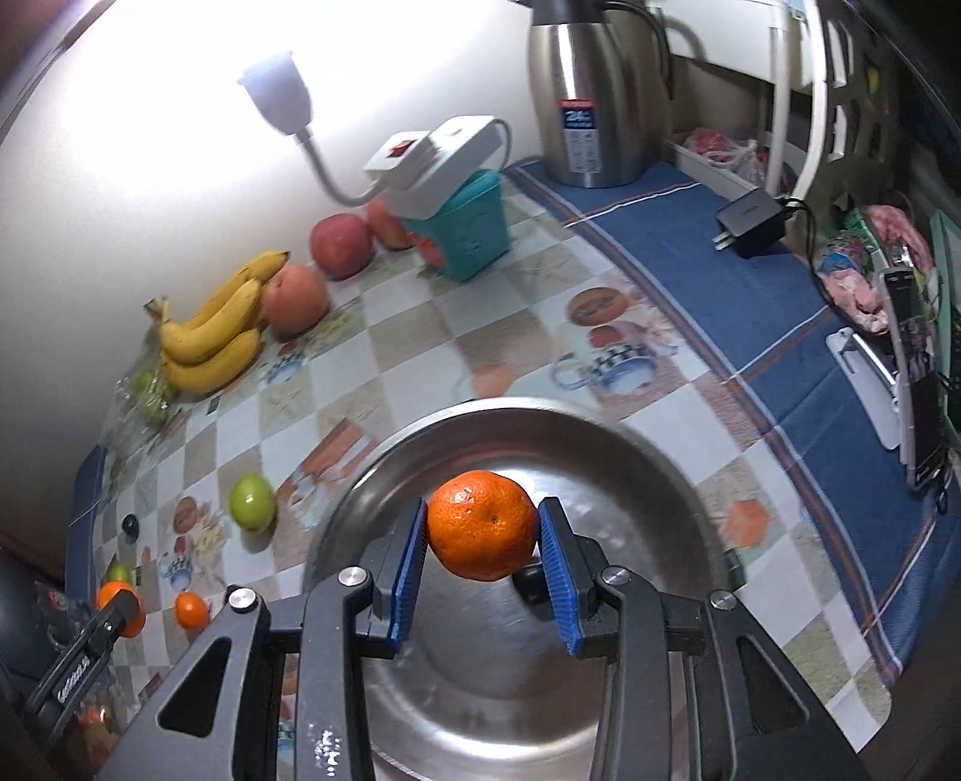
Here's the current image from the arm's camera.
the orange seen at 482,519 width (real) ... 3.4 cm
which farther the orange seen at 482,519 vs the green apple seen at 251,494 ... the green apple
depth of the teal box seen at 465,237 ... 28.9 cm
